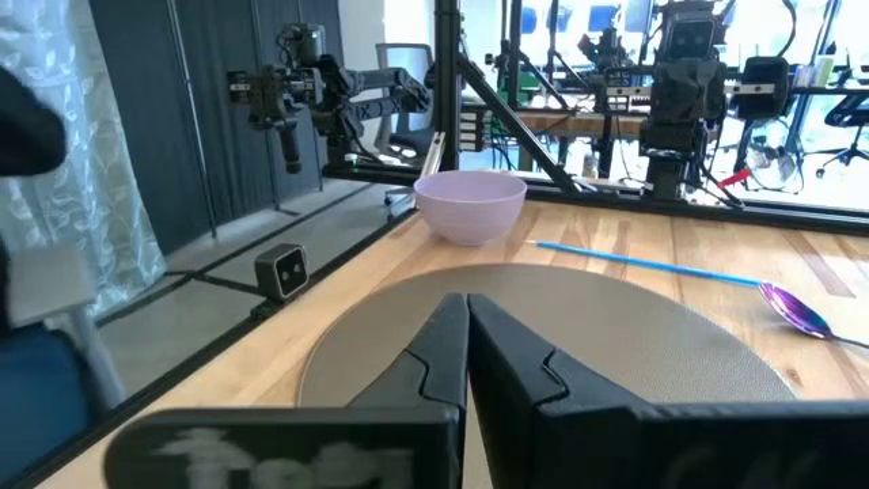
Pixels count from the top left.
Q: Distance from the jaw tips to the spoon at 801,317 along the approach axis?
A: approx. 25 centimetres
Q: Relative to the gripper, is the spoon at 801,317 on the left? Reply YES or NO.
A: NO
